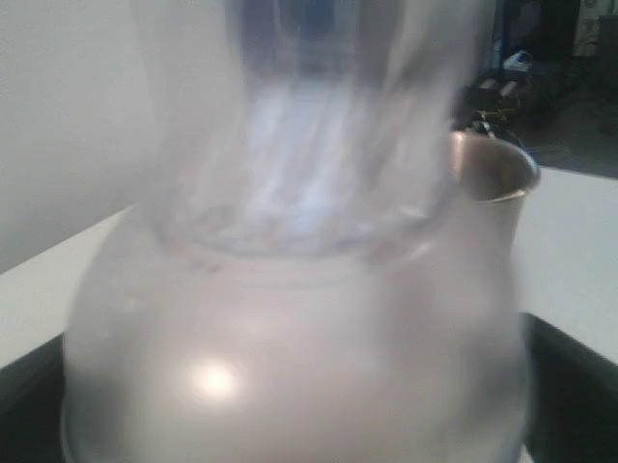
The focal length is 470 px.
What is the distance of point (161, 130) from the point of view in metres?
0.528

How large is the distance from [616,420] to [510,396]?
0.118ft

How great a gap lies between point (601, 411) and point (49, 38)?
1.538 feet

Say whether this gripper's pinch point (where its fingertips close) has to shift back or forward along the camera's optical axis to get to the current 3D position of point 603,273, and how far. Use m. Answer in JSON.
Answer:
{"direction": "forward", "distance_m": 0.230}

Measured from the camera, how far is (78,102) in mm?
449

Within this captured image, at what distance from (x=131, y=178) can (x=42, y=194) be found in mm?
92

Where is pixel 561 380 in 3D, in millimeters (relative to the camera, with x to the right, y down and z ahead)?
(50, 33, 94)

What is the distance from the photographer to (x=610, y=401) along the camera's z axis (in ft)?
0.263

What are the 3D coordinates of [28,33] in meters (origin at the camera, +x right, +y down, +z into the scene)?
(-0.233, -0.148, 0.401)

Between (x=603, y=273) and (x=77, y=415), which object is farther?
(x=603, y=273)

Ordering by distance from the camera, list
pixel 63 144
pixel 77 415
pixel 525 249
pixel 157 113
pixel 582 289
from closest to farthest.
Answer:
1. pixel 77 415
2. pixel 582 289
3. pixel 525 249
4. pixel 63 144
5. pixel 157 113

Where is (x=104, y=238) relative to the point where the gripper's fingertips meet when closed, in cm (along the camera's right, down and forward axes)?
(-18.5, -0.6, 31.1)

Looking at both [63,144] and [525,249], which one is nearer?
[525,249]

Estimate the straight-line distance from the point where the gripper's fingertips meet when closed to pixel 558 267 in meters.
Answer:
0.305

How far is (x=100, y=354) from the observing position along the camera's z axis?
0.104 m

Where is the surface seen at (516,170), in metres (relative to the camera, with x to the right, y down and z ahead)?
(0.108, -0.021, 0.249)

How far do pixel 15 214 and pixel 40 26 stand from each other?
16.5 centimetres

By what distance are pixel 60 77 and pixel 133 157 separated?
0.107 m

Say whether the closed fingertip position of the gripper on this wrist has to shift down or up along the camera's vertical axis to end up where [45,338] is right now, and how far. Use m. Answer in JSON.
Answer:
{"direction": "down", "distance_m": 0.053}

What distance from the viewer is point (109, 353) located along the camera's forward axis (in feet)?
0.353

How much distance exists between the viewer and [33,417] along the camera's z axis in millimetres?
81

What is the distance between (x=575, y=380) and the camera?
0.295 ft

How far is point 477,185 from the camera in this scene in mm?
278

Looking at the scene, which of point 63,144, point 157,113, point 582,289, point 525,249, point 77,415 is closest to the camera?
point 77,415

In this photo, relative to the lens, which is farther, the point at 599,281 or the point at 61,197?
the point at 61,197

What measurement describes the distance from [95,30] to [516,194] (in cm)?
40.2

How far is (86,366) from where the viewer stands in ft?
0.323
